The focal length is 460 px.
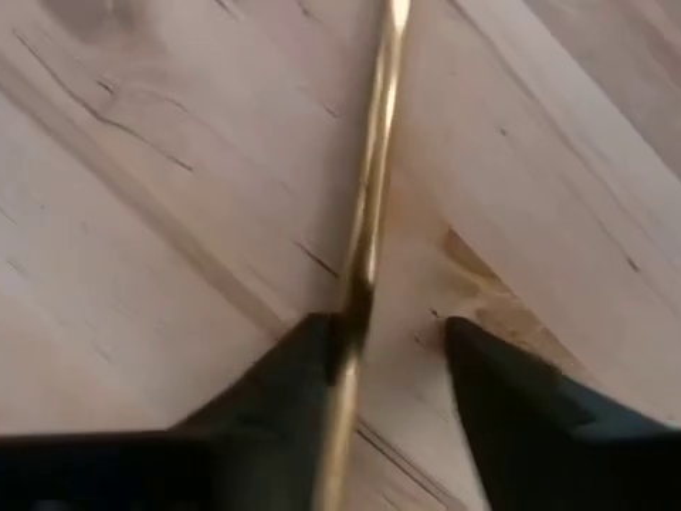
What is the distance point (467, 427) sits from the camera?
91 mm

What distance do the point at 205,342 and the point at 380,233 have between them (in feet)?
0.152

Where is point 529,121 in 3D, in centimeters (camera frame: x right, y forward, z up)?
(3.8, 9.2, 2.7)

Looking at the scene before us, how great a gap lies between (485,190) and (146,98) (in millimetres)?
72

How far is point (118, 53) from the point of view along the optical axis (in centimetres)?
9.2

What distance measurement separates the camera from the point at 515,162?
9.3 cm

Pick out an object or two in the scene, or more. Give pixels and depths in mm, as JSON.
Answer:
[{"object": "wooden utensil", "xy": [373, 200], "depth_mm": 95}]

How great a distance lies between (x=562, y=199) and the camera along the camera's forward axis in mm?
95

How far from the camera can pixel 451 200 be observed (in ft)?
0.314

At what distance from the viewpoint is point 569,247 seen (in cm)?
9.7

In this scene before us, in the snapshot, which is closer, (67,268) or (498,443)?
(498,443)

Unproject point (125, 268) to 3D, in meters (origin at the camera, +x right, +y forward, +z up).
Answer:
(-0.047, 0.101, -0.003)

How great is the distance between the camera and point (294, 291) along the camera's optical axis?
10.0 centimetres

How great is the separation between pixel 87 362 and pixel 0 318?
0.021 meters

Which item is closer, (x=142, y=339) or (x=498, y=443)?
(x=498, y=443)

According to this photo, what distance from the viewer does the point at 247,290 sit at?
3.98 inches

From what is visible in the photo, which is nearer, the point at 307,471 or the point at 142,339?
the point at 307,471

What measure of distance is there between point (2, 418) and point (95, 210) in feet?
0.184
